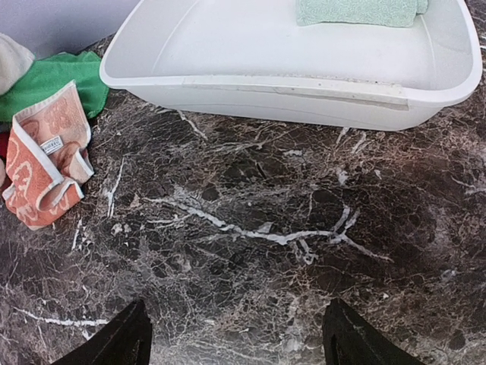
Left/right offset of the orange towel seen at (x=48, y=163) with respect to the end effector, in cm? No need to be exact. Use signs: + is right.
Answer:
-23
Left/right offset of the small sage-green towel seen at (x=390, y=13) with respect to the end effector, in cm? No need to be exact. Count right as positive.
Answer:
16
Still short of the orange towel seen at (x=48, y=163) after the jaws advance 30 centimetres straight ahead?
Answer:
no
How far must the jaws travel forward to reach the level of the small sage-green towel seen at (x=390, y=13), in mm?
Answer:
199
